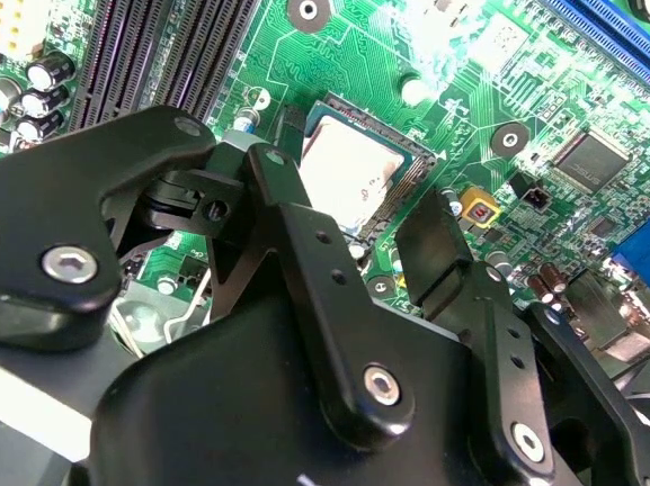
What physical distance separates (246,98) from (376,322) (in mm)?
91

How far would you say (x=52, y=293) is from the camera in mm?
58

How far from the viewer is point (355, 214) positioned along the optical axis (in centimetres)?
15.8

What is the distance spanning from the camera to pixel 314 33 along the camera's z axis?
12.8cm

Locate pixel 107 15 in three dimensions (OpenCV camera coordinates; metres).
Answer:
(-0.059, -0.062, 0.121)

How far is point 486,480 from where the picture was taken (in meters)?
0.070

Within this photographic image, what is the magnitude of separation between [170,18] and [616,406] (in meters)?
0.150

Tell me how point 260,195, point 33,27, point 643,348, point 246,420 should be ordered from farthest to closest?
point 643,348 → point 33,27 → point 260,195 → point 246,420

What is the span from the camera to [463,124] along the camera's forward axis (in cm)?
14.3

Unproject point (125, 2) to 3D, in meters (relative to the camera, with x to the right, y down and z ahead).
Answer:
(-0.053, -0.064, 0.119)

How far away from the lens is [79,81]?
5.21 inches

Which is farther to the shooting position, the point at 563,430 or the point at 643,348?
the point at 643,348

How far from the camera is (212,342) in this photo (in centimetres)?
6.7

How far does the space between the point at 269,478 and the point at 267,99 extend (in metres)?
0.113

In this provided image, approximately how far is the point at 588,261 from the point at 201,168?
15.4cm

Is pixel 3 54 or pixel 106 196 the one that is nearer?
pixel 106 196

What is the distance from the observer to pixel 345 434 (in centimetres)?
6.3

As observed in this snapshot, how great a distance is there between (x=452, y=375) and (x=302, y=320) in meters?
0.033

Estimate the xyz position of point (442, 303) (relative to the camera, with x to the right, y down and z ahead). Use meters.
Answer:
(0.033, 0.017, 0.124)

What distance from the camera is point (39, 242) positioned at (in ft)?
0.206

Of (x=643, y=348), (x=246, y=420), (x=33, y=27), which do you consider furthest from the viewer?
(x=643, y=348)

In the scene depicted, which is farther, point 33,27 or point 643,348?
point 643,348
